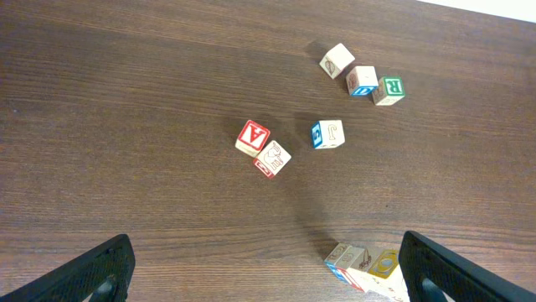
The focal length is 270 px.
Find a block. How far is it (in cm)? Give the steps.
Position in the image: (337, 59)
Opposite edges: (328, 52), (343, 68)
Span in pixels = √((343 - 328)² + (68 - 52)²) = 22 px
Physical span ≈ 3.0 cm
Depth = focal length × physical span / span in pixels = 270 × 3.0 / 22 = 36.8 cm
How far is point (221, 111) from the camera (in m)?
0.35
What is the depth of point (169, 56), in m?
0.36
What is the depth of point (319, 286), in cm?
32.0
